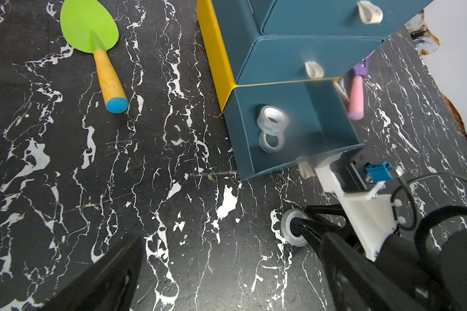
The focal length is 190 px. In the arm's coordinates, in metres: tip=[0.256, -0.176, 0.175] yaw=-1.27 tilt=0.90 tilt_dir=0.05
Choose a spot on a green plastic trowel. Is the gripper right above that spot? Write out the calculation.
Green plastic trowel: pixel (88, 25)
Going straight down, the gripper lands at: (194, 230)
Gap right in the image ~ -0.178 m
Gap up in the image ~ 0.269 m
Image right, in the arm's axes = (cos(yaw), sin(yaw)) = (cos(-1.27), sin(-1.27)) = (0.296, -0.955)
Image up, in the arm's axes = (-sin(yaw), cos(yaw)) = (0.955, 0.296)
Move = gap right * image right + gap up * image up = -0.178 * (0.296, -0.955) + 0.269 * (0.955, 0.296) = (0.204, 0.250) m
Goal = tip + move = (0.256, -0.176) + (0.204, 0.250) = (0.460, 0.074) m
Distance to move = sqrt(0.204**2 + 0.250**2) = 0.323 m
Lined up (within 0.02 m)? 0.323 >= 0.02, so no
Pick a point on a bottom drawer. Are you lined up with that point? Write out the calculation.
Bottom drawer: pixel (319, 132)
Going straight down, the gripper lands at: (194, 230)
Gap right in the image ~ 0.214 m
Gap up in the image ~ 0.149 m
Image right, in the arm's axes = (cos(yaw), sin(yaw)) = (cos(-1.27), sin(-1.27)) = (0.296, -0.955)
Image up, in the arm's axes = (-sin(yaw), cos(yaw)) = (0.955, 0.296)
Move = gap right * image right + gap up * image up = 0.214 * (0.296, -0.955) + 0.149 * (0.955, 0.296) = (0.206, -0.160) m
Goal = tip + move = (0.256, -0.176) + (0.206, -0.160) = (0.462, -0.336) m
Distance to move = sqrt(0.206**2 + (-0.160)**2) = 0.261 m
Lined up (within 0.02 m)? 0.261 >= 0.02, so no
